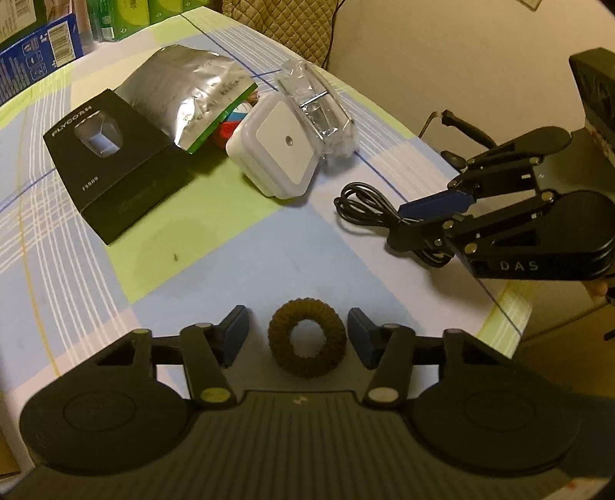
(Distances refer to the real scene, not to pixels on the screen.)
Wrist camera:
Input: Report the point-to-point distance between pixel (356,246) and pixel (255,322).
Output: 89 millimetres
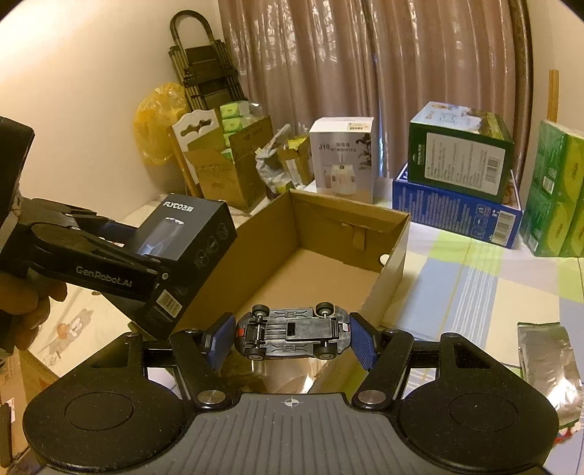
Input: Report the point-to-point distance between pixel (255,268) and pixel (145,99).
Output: 1453 millimetres
